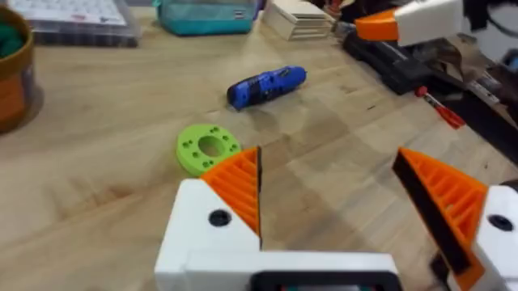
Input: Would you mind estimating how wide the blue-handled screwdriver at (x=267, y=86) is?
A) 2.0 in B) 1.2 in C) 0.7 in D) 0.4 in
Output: A
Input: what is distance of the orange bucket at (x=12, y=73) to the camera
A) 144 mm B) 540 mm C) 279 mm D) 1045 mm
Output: C
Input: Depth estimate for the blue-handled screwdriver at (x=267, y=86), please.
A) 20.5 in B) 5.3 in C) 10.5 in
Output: A
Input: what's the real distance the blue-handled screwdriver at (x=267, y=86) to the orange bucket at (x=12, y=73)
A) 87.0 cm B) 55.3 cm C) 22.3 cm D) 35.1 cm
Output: D
